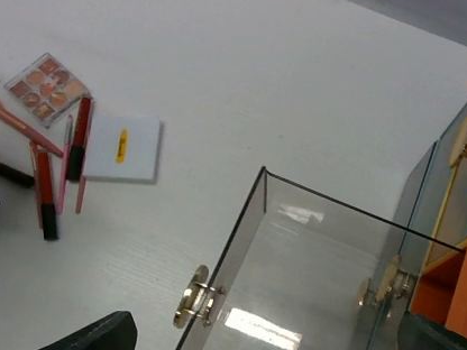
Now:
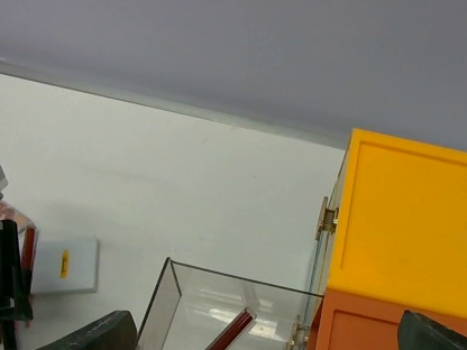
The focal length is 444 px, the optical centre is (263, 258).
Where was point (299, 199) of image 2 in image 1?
[403, 103]
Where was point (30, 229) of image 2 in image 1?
[86, 99]
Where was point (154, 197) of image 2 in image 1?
[230, 79]
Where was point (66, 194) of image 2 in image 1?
[129, 61]
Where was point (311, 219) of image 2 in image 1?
[414, 131]
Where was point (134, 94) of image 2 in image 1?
out of view
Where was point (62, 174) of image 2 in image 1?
[125, 35]
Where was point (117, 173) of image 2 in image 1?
[189, 42]
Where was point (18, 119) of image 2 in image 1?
out of view
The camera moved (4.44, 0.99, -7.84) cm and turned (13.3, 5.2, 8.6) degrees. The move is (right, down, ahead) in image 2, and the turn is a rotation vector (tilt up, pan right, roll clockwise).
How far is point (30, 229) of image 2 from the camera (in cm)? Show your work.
Match in image 1: (86, 99)
Lens distortion: small
With the camera's turn undone = (86, 99) rotated by (-13.3, -5.2, -8.6) degrees = (33, 234)
Parallax in y = 234 - 229 = 5 px, too small to triangulate
Depth by eye: about 57.9 cm
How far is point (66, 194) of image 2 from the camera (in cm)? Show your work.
Match in image 1: (129, 61)
Lens distortion: small
With the camera's turn undone = (129, 61) rotated by (-13.3, -5.2, -8.6) degrees = (74, 194)
Parallax in x = 74 - 66 = 8 px, too small to triangulate
Depth by eye: about 61.5 cm
